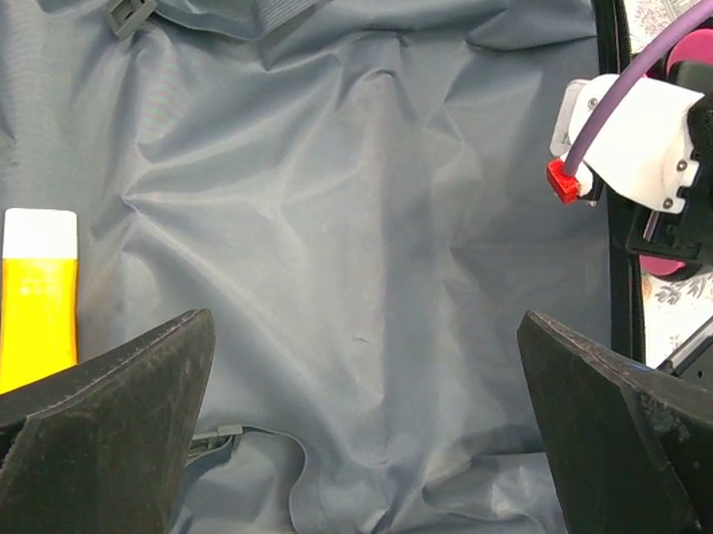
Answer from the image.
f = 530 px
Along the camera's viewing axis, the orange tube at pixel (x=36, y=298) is 0.286 m out.
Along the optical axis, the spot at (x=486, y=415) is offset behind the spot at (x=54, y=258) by 0.087 m.
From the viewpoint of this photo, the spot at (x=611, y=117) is 0.250 m away.
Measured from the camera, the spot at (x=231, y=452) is 0.313 m away.
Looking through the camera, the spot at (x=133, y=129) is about 0.302 m away.
